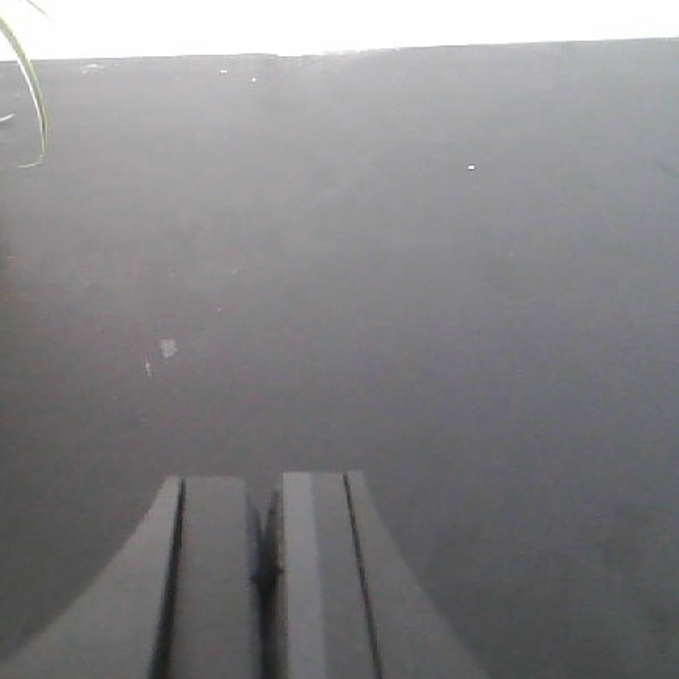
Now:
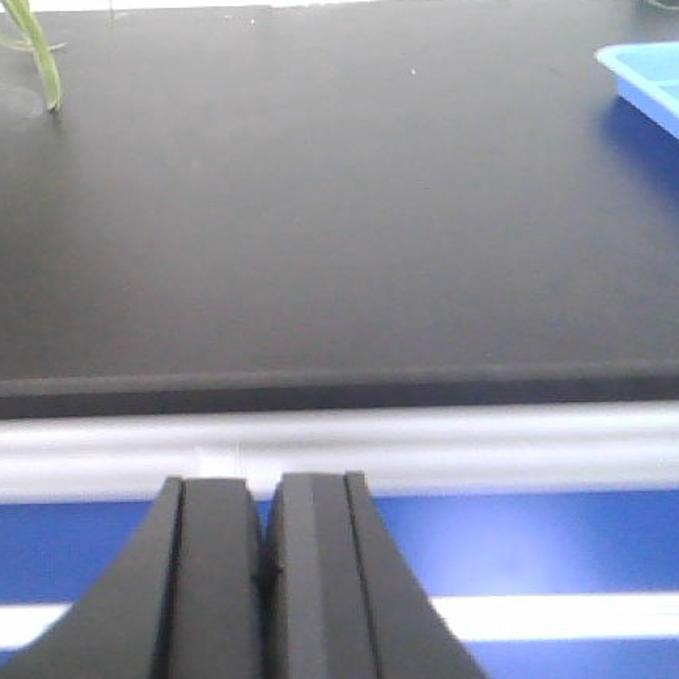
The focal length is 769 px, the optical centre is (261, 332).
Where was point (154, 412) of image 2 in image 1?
out of view
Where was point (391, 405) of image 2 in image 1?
out of view
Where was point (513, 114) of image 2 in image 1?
[627, 249]
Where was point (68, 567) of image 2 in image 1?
out of view
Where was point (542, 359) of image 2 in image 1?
out of view
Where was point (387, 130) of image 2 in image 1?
[448, 276]
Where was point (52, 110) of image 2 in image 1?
out of view
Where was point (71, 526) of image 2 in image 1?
out of view
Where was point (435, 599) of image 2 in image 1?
out of view
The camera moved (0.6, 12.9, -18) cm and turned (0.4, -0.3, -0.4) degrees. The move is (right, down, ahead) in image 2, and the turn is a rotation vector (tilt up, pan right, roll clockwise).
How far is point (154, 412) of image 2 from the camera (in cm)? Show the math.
Same point in image 1: out of view, so can't triangulate
Depth by eye ≈ 36.1 cm
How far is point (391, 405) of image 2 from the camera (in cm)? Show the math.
Same point in image 1: out of view, so can't triangulate
Depth by eye ≈ 35.9 cm
